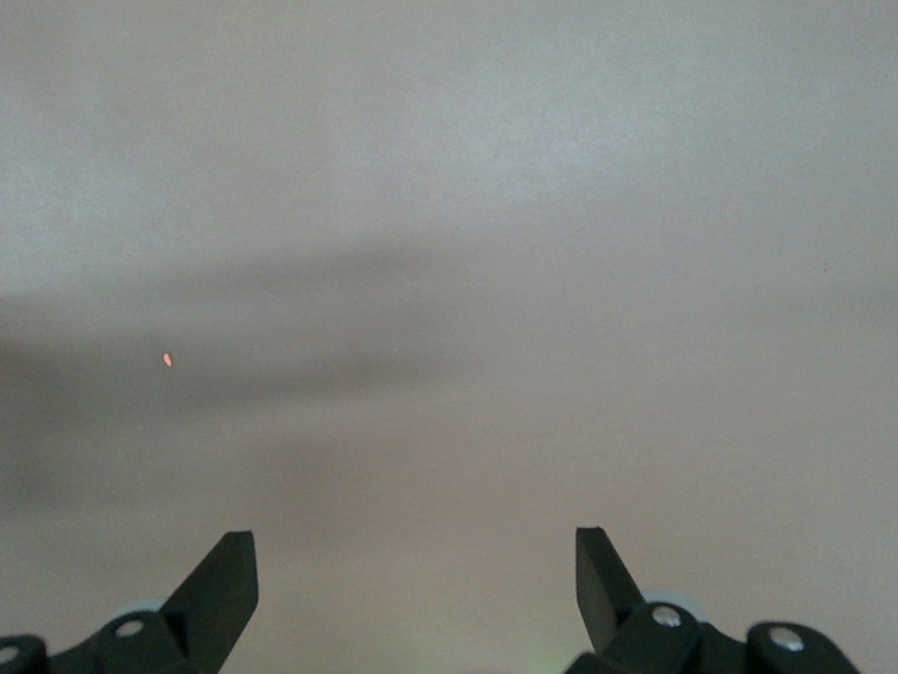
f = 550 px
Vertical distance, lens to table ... 0.53m.
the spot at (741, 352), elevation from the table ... 0.00m.
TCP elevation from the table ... 0.39m.
